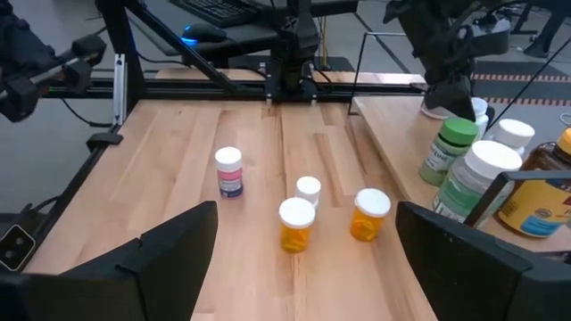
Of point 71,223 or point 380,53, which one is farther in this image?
point 380,53

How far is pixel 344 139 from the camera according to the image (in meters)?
0.598

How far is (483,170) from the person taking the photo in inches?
12.23

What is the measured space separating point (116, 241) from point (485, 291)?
434 mm

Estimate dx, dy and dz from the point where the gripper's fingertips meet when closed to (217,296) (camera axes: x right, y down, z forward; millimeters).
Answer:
(-89, 141, 234)

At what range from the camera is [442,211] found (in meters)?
0.363

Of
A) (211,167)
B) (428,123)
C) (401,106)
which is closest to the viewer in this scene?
(211,167)

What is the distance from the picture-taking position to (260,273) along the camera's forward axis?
36.9 cm

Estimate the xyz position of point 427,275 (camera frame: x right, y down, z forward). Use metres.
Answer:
(0.044, 0.035, 0.088)

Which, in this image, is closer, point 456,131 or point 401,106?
point 456,131

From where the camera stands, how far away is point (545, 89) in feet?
9.137

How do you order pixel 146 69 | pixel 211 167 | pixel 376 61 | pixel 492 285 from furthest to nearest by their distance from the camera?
pixel 376 61, pixel 146 69, pixel 211 167, pixel 492 285

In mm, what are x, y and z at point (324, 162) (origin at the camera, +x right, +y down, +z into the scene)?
(76, 0, 538)

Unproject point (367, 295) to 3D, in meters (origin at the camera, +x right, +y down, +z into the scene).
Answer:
(0.102, 0.162, 0.353)

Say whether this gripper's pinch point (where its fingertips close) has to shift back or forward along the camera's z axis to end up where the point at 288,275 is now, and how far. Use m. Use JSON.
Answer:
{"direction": "forward", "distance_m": 0.259}

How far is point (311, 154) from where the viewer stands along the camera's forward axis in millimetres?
555

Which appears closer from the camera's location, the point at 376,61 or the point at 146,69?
the point at 146,69

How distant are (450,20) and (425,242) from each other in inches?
17.14

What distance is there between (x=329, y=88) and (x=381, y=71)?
2475 mm

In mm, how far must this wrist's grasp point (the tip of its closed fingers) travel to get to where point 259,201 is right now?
357

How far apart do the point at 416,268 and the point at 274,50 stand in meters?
0.630

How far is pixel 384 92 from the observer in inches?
29.41

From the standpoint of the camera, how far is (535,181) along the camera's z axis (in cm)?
33.5

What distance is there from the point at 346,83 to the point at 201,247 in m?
0.734

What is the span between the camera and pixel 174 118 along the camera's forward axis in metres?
0.631

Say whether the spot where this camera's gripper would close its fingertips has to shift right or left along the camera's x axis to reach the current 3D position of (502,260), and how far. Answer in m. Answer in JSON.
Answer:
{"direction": "right", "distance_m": 0.037}

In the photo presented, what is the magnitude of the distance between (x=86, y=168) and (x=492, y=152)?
59.8 cm
